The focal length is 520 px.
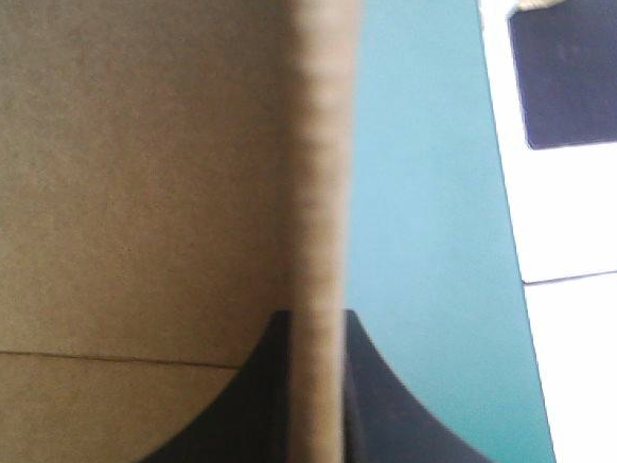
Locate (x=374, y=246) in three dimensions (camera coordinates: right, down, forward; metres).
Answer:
(0.045, 0.010, 0.359)

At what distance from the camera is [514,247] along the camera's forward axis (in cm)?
38.7

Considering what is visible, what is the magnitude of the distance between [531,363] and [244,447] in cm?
35.1

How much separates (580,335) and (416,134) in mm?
187

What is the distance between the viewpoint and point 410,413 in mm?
80

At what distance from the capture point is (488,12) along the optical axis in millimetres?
399

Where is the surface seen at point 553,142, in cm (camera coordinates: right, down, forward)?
(18.6, -6.8, 39.8)

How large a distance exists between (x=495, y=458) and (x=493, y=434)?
0.049 ft

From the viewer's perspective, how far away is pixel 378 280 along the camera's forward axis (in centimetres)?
35.7

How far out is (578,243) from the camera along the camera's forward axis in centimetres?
39.3

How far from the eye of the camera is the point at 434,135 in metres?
0.379

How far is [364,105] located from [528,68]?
0.449 ft

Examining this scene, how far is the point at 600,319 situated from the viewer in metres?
0.389

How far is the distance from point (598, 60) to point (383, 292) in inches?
10.13

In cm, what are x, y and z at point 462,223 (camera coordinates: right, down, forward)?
(11.0, -0.6, 37.4)

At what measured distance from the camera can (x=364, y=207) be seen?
1.185ft

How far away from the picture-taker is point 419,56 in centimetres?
38.5

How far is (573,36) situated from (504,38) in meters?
0.060
